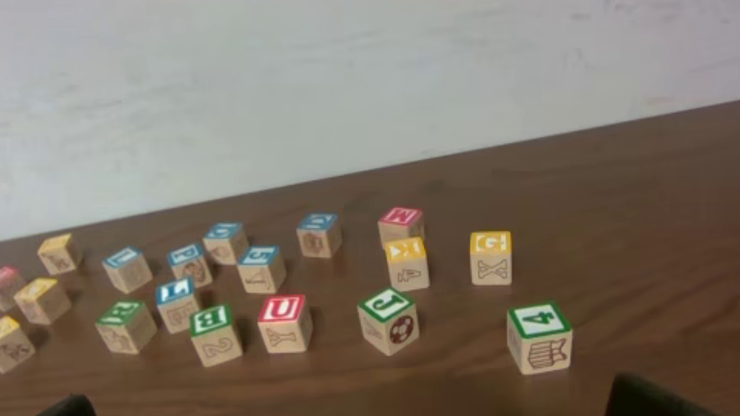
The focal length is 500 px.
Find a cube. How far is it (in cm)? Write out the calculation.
Location: (540, 333)
Opposite edges: (535, 306), (545, 370)
Span in pixels = √((545 − 535)² + (370 − 306)²) = 65 px
Real span ≈ 3.9 cm
Depth = focal length × real span ÷ span in pixels = 500 × 3.9 ÷ 65 = 30.0 cm
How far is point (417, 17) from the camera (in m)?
0.541
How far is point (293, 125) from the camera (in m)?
0.594
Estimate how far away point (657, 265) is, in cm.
37.2
